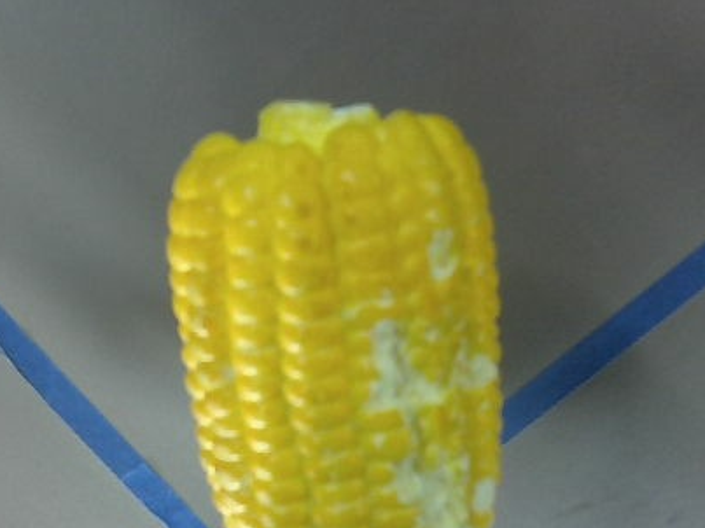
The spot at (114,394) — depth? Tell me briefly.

It's about 9.0in away.

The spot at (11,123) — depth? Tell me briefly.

It's about 8.5in away.

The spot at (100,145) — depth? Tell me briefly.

It's about 8.6in away.

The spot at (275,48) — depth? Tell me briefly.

It's about 8.5in away.

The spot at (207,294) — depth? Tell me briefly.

It's about 4.8in away.

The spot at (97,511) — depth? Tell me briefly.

It's about 9.2in away.

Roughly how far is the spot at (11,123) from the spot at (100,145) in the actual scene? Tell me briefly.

Roughly 1.0in.

